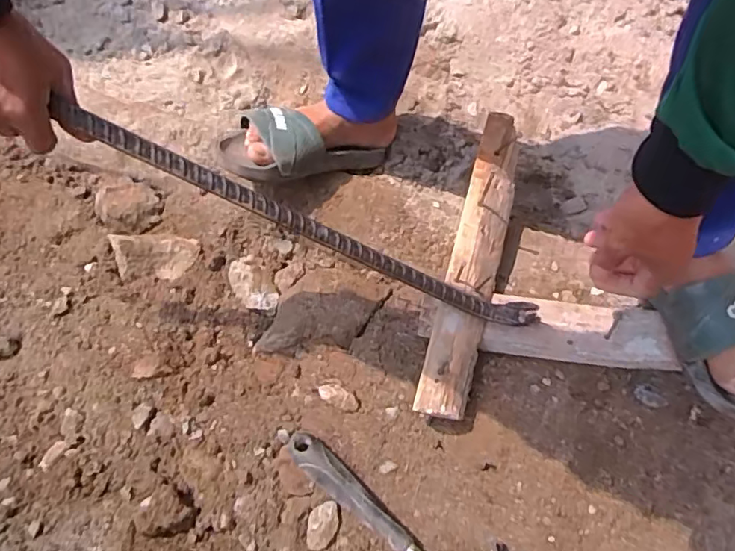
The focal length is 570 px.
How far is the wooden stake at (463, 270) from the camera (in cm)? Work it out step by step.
Edges: (508, 115), (436, 416)
Actual size ~ 35.7 cm
Size in the image = sqrt((508 - 436)**2 + (416 - 115)**2) = 309 px
Distance from the camera = focal length * actual size / size in the image = 570 * 35.7 / 309 = 65.9 cm
